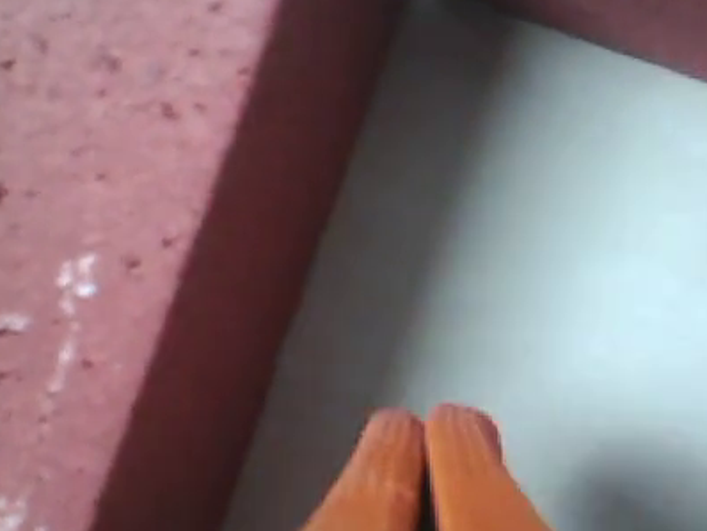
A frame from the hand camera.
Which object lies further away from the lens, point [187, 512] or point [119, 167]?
Point [187, 512] is more distant.
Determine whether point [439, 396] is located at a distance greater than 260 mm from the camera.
no
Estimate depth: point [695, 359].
Estimated at 144 mm.
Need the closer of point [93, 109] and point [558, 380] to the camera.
Going with point [93, 109].
